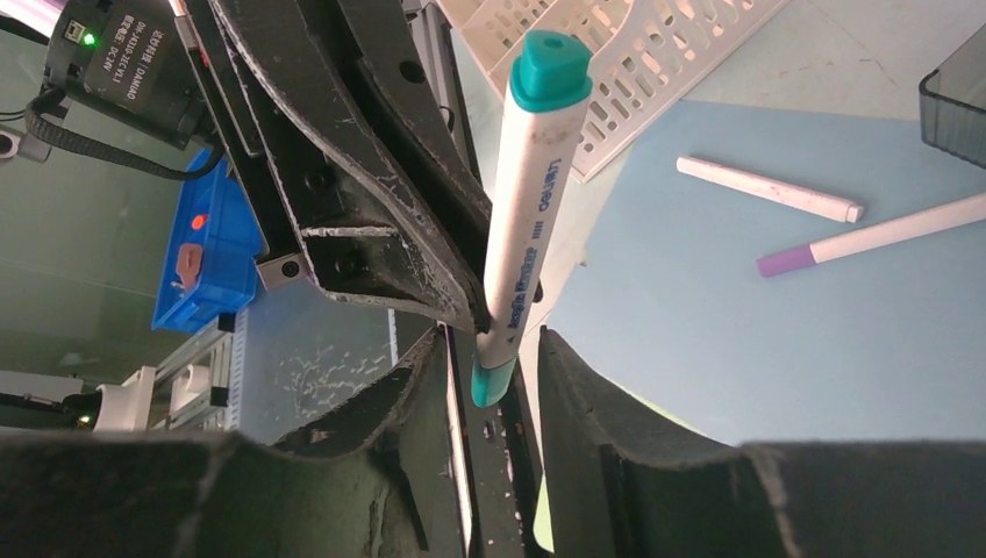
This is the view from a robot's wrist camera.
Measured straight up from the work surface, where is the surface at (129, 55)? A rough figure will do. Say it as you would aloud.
Thirty-one centimetres

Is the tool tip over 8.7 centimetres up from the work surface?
Yes

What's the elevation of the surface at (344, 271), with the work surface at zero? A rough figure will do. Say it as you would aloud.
Twenty-four centimetres

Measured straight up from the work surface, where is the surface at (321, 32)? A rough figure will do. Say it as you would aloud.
Twenty-eight centimetres

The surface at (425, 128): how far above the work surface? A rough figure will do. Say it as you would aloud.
Twenty-five centimetres

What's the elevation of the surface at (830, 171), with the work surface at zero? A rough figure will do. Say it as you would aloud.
Zero centimetres

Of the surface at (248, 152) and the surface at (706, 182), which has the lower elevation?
The surface at (706, 182)

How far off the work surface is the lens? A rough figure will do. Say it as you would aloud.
Thirty-three centimetres

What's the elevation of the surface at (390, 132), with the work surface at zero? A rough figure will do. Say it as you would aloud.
Twenty-six centimetres

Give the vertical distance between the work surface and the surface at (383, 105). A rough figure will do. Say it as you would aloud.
Twenty-six centimetres

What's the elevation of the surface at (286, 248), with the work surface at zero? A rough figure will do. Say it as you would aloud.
Twenty-five centimetres

